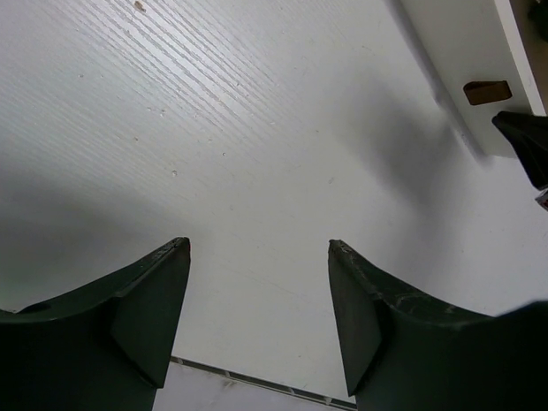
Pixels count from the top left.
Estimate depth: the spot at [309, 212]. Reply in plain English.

It's about 31.8 cm away.

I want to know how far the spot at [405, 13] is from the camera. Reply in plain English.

Maybe 30.5 cm.

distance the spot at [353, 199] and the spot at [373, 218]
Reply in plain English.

Roughly 3.9 cm.

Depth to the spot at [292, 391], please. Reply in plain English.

I'd say 37.8 cm.

